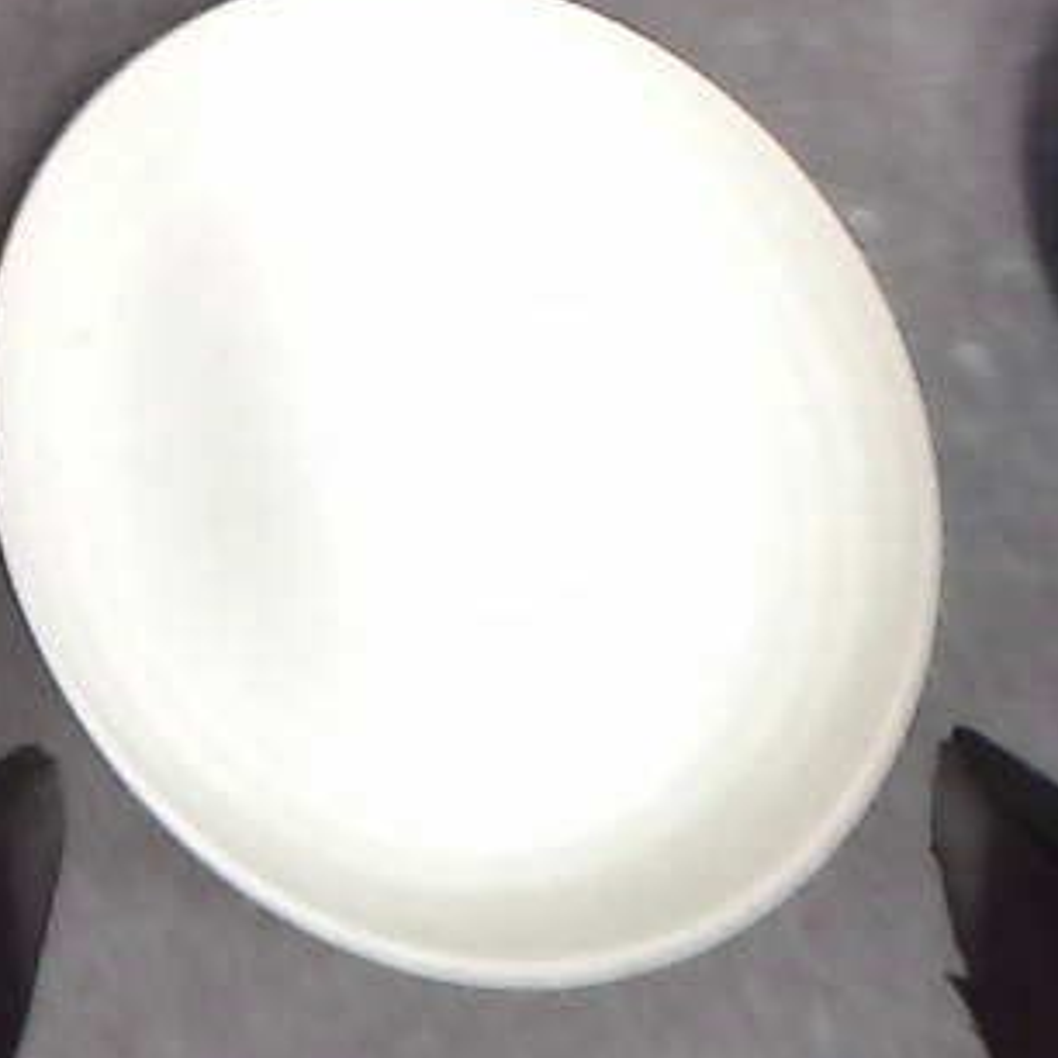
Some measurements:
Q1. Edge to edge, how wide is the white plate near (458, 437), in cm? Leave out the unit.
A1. 20.4

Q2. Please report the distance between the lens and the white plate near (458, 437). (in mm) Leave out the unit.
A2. 332

